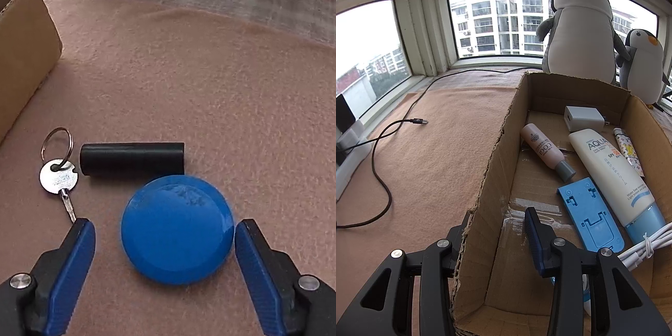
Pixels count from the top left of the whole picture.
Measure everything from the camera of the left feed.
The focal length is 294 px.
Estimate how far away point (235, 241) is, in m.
0.116
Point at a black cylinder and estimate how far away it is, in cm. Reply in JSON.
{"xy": [131, 158], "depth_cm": 14.1}
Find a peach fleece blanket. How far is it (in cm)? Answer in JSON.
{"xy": [304, 127], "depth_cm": 15.4}
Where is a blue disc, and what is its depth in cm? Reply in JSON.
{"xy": [177, 230], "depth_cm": 11.9}
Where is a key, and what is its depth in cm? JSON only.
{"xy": [60, 181], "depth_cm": 14.9}
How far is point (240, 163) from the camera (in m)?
0.148
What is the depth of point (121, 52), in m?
0.194
